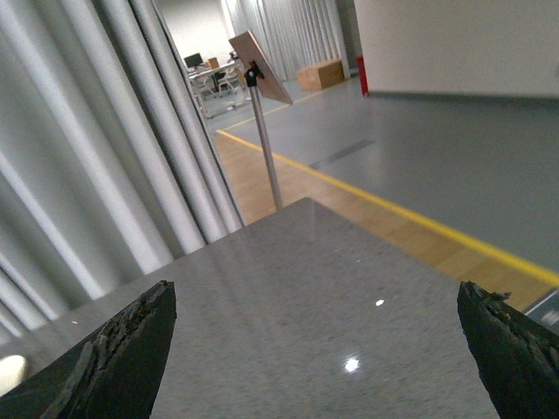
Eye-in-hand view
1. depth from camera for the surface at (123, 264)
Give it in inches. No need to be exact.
24 inches
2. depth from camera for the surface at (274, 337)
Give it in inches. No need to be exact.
16 inches
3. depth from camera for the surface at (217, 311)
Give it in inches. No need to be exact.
19 inches
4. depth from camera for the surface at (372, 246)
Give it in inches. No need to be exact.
20 inches
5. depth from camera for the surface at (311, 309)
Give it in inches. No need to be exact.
17 inches
